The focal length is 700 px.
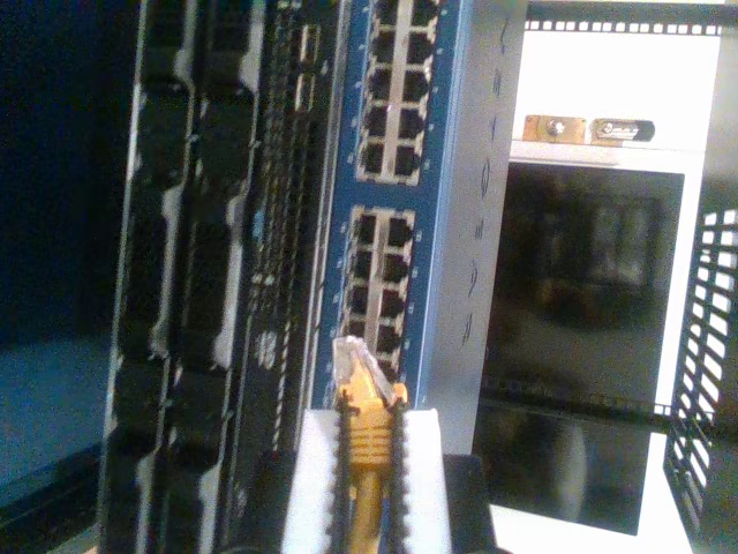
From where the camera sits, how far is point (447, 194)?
0.922 feet

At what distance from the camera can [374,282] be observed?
0.28 meters

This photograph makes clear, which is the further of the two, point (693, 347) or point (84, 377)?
point (693, 347)

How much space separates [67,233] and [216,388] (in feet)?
0.71

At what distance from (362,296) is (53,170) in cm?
24.6

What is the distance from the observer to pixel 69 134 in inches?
17.00

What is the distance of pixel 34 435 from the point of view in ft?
1.44

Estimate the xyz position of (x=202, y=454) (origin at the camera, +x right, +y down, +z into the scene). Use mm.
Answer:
(-71, 73, 287)

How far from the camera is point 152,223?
285 mm

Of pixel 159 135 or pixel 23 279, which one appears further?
pixel 23 279

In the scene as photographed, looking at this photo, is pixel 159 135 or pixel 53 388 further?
pixel 53 388

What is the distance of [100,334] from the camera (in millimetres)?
490

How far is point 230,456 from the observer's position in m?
0.28

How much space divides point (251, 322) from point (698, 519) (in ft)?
1.17

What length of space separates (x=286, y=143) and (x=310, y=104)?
0.059ft

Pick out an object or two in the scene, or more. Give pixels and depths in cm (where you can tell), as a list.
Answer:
- cable [367,433]
- blue network switch [397,219]: 27.5 cm

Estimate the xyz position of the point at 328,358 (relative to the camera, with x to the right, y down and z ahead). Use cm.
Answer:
(-2.0, 3.4, 28.3)

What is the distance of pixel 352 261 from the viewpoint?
0.28 metres
